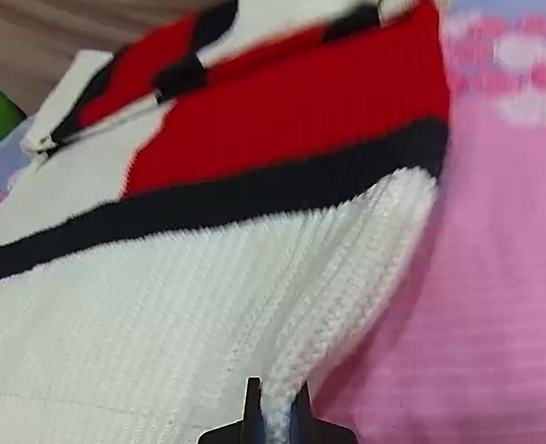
Pixel [133, 96] nearer to the lens than pixel [103, 333]? (yes/no)
No
What distance is there between pixel [227, 350] and pixel [103, 333]?
~7.0 cm
What's the camera's distance to pixel [227, 350]?
~15.1 cm
How far off is pixel [68, 357] from pixel [341, 357]?
~13.2 cm
